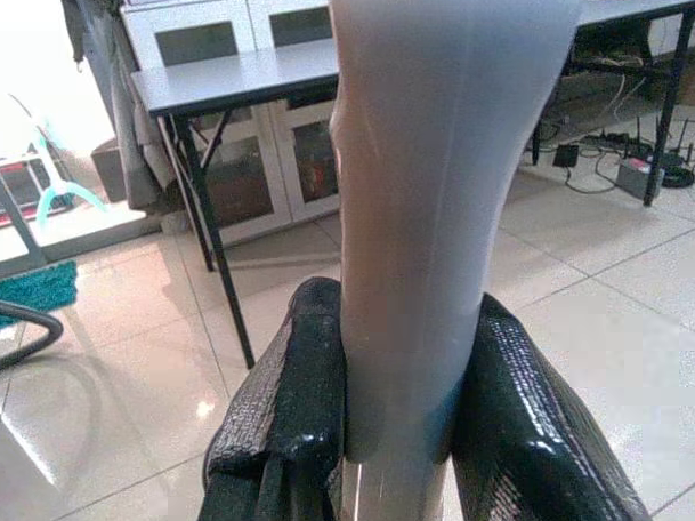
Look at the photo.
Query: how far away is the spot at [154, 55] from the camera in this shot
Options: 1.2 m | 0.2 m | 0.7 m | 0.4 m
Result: 1.2 m
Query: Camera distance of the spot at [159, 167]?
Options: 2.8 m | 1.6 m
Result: 1.6 m
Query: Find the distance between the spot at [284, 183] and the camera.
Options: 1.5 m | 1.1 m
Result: 1.5 m
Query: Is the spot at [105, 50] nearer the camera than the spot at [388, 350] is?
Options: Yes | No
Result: No
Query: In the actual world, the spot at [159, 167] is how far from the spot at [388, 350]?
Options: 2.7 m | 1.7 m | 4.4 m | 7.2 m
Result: 1.7 m
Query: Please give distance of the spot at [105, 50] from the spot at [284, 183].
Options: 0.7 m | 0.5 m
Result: 0.7 m
